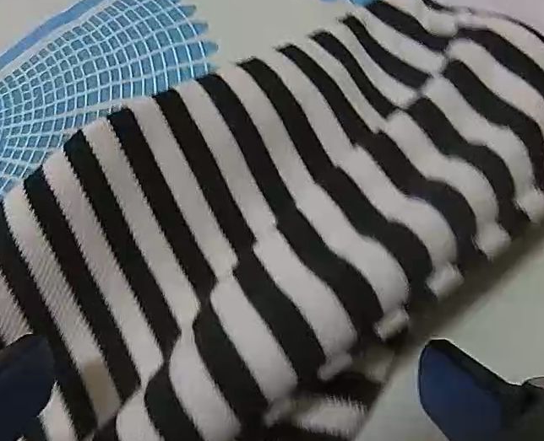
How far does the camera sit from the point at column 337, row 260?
147 millimeters
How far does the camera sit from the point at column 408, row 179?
155 millimeters
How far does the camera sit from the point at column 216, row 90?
186 millimeters
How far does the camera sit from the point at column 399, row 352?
160 millimeters
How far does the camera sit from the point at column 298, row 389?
142 millimeters
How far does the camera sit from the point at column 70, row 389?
159 millimeters
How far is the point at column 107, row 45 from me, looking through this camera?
261 millimeters
